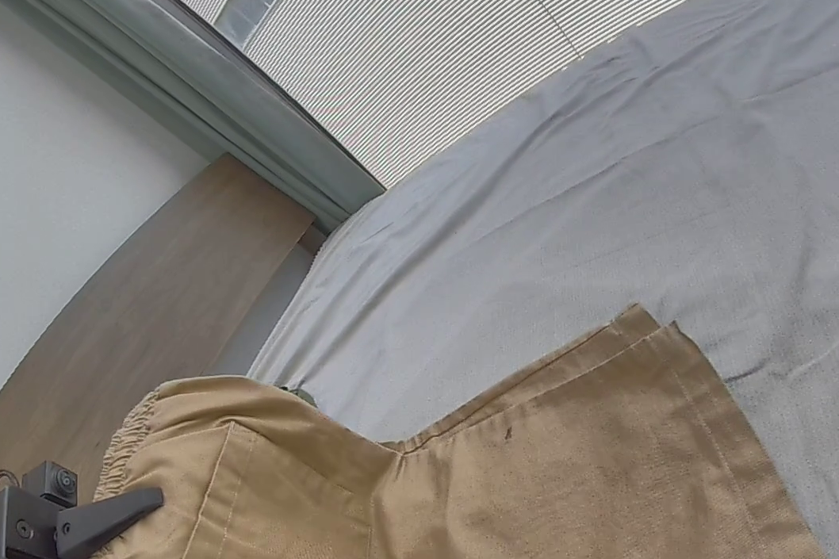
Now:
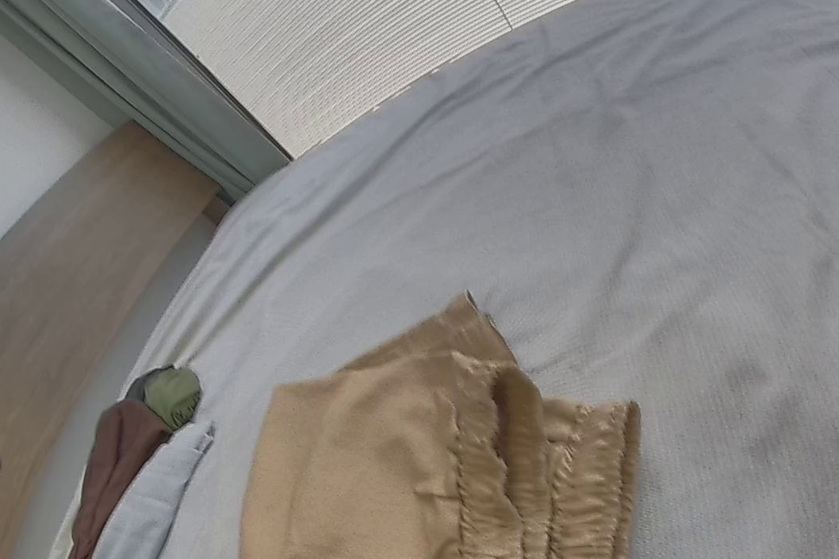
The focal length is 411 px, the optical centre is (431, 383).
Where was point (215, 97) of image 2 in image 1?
[308, 129]
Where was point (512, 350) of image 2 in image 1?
[708, 358]
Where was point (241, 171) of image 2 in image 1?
[336, 201]
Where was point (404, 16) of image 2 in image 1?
[491, 40]
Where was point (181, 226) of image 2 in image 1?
[281, 254]
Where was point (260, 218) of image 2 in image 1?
[362, 244]
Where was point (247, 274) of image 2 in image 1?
[358, 297]
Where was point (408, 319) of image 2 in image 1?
[567, 332]
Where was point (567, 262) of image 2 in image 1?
[742, 268]
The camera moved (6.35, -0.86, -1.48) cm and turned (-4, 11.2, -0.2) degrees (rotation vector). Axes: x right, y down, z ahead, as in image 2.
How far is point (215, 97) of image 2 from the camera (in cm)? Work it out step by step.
In image 1: (308, 129)
Lens distortion: too large to triangulate
Estimated depth ~ 97.6 cm
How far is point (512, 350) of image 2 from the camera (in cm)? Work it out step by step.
In image 1: (708, 358)
Lens distortion: too large to triangulate
Estimated depth ~ 25.3 cm
